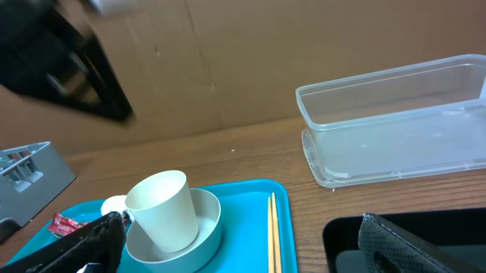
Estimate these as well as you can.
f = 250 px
quick one: x, y, z of the round white cup from the camera in centimetres? axes x right, y forward, z up.
[-9.0, 27.3, -7.7]
